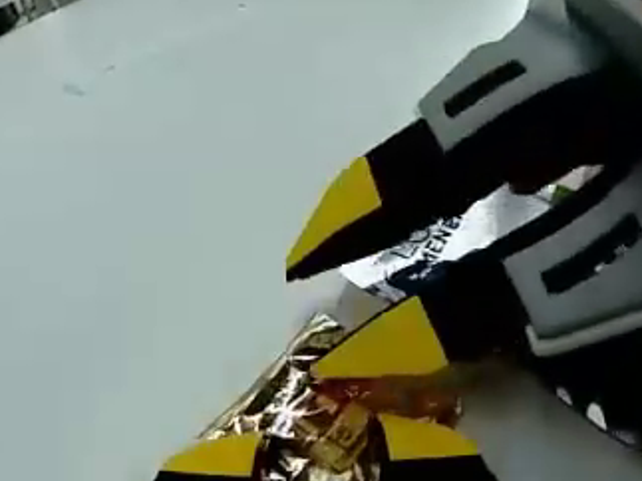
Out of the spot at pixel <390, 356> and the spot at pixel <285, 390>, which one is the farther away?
the spot at pixel <285, 390>

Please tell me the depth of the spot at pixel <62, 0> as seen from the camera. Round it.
approx. 210 cm

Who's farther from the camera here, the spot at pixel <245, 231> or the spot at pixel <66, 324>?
the spot at pixel <245, 231>

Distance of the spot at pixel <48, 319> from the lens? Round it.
approx. 16 cm

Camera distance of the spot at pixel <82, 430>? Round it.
approx. 12 cm

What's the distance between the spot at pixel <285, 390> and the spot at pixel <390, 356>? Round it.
approx. 5 cm

